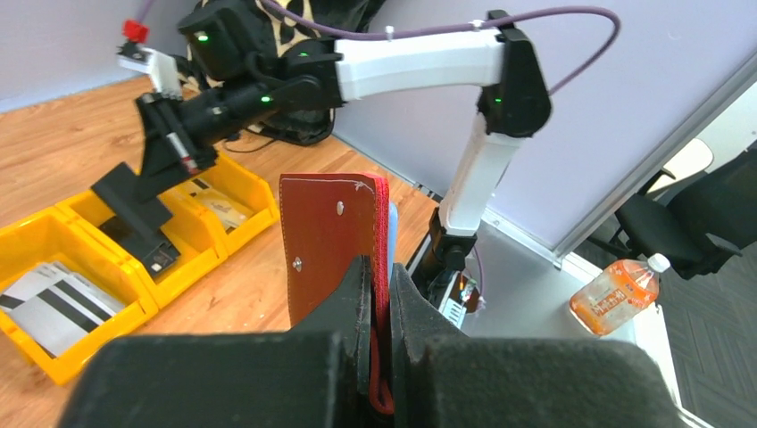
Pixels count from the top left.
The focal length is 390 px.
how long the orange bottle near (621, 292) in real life Maybe 200 millimeters.
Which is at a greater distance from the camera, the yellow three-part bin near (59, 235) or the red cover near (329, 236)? The yellow three-part bin, by depth.
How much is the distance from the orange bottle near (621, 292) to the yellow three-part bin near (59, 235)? I get 891 millimeters.
